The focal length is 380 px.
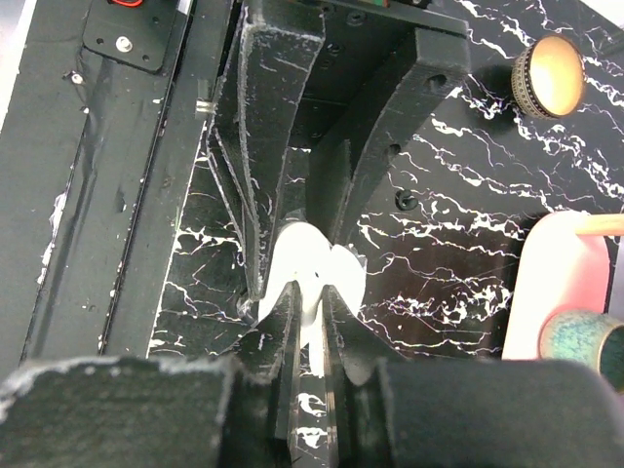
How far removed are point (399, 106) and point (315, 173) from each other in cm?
6.8

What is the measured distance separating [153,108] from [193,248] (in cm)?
14.4

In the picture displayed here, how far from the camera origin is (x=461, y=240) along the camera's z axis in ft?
1.718

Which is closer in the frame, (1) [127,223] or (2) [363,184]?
(2) [363,184]

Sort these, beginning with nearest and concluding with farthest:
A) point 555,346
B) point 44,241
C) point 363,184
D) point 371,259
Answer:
1. point 363,184
2. point 44,241
3. point 371,259
4. point 555,346

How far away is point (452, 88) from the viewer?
0.128 m

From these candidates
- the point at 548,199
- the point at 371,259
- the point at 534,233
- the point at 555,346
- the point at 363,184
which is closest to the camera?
the point at 363,184

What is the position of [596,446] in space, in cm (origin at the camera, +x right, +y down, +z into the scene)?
(2.1, 1.6, 2.9)

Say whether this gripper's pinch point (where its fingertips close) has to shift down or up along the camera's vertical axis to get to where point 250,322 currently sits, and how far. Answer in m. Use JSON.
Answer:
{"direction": "down", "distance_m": 0.070}

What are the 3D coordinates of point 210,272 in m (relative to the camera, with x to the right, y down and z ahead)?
(-0.111, 0.036, 0.401)

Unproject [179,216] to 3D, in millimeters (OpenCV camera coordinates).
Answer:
(-139, -22, 391)

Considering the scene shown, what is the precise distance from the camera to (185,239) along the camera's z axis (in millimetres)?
392

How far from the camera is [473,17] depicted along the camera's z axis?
1.729 ft

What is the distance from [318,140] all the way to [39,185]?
0.961 ft

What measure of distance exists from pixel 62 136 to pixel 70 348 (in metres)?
0.196

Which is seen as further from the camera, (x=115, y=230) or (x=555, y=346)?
(x=555, y=346)

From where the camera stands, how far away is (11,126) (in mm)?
333

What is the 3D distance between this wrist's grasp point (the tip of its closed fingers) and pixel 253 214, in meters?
0.037

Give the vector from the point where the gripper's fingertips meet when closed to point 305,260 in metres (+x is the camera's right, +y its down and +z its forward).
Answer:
(-0.002, -0.010, 0.004)

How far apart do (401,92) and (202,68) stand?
0.336 metres

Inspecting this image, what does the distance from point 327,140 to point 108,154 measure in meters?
0.275

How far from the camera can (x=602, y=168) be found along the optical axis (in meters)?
0.632

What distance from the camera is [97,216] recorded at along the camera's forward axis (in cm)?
36.1

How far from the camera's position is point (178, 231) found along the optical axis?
0.390 metres

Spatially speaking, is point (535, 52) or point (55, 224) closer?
point (55, 224)

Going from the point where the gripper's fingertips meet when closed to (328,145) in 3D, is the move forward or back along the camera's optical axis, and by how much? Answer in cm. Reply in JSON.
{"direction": "forward", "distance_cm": 3.0}

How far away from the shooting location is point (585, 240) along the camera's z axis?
574 mm
